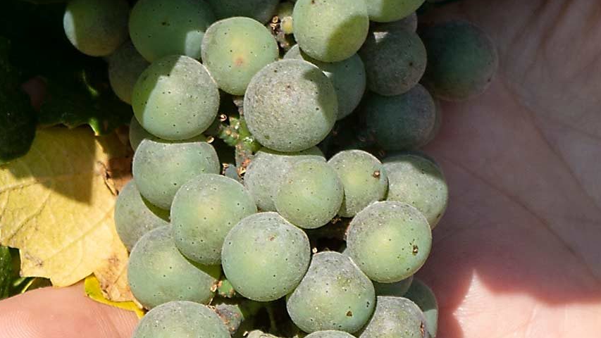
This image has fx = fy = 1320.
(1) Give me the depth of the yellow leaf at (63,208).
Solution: 22.6 cm.
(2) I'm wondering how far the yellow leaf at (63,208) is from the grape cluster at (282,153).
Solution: 4.8 cm.
